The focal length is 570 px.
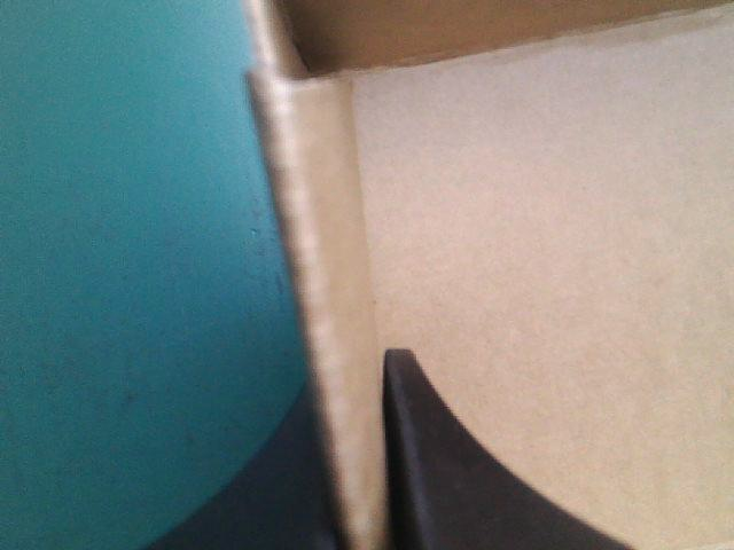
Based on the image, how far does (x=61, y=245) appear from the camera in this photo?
0.270m

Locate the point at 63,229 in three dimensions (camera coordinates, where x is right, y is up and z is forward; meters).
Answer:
(-0.141, 0.008, 0.270)

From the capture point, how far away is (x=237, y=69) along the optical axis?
27.6cm

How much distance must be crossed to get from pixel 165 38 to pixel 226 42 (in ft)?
0.096

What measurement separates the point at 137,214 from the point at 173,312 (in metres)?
0.050

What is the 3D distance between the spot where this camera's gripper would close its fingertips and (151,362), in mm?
180

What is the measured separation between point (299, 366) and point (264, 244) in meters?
0.060

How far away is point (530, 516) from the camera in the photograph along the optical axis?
6.3 cm

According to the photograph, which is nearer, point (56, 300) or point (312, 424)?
point (312, 424)

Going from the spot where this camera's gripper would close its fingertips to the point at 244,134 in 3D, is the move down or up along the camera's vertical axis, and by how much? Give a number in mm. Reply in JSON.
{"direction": "up", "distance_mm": 86}

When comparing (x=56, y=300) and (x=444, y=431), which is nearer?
(x=444, y=431)

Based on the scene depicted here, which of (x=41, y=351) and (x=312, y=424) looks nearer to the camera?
(x=312, y=424)

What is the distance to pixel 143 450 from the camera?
10.48 inches

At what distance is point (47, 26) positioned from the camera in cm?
27.5

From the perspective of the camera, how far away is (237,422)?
268 millimetres

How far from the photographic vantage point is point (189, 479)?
0.266 meters

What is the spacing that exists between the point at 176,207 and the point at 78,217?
45 mm

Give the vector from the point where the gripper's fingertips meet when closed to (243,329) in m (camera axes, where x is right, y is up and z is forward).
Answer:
(-0.058, -0.008, 0.150)

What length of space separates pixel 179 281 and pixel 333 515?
22.2 centimetres

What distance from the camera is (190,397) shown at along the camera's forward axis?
268 mm

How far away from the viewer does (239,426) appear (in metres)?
0.268

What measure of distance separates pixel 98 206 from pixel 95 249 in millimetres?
20

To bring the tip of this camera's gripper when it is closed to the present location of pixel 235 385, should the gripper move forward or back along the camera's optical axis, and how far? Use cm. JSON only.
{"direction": "forward", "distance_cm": 14.9}

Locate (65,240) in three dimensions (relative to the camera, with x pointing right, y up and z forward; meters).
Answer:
(-0.140, 0.003, 0.270)

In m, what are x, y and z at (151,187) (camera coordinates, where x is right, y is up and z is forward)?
(-0.101, 0.028, 0.272)
